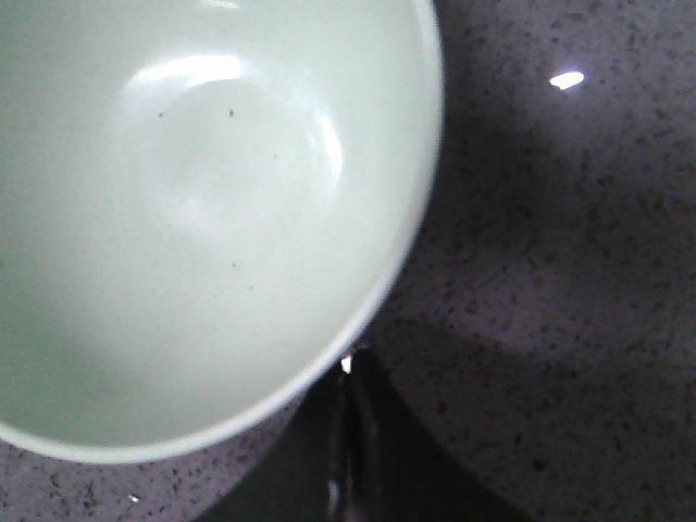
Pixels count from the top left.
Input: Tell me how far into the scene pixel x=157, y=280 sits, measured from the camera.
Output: ~14.6 cm
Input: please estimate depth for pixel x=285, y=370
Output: ~10.6 cm
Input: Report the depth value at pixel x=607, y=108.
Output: ~13.8 cm
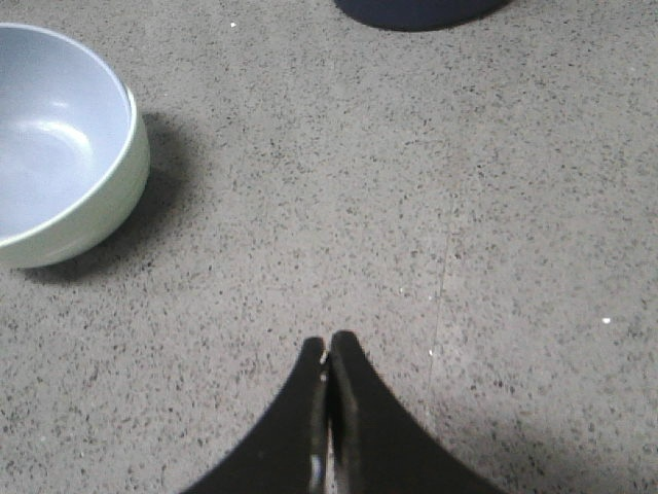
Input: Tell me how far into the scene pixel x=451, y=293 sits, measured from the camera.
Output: ~24.8 cm
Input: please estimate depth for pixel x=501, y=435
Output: ~21.0 cm
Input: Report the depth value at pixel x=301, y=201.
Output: ~29.6 cm
